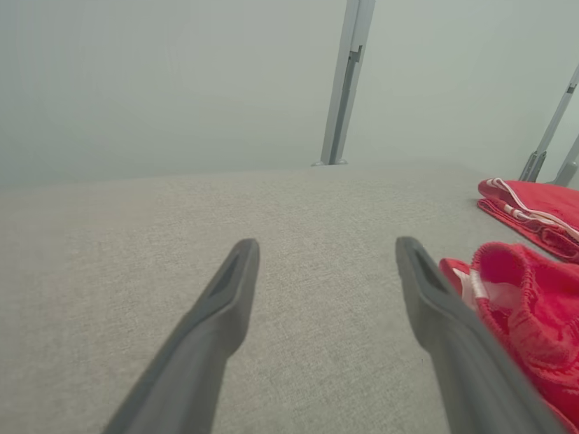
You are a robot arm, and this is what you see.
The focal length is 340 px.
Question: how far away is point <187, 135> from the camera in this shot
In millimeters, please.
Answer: 620

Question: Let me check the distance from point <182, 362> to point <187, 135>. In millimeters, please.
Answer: 598

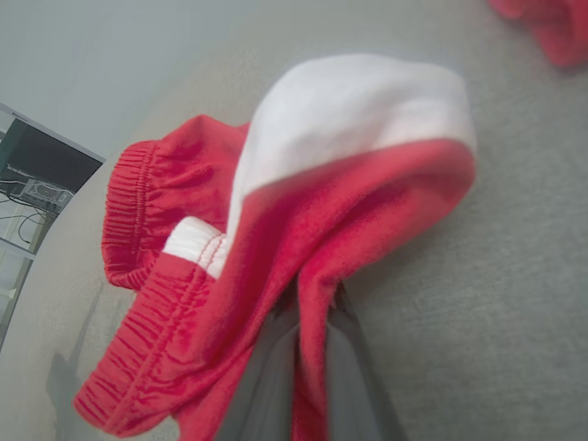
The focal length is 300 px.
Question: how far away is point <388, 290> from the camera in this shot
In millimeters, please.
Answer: 117

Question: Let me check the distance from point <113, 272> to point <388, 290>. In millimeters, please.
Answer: 128

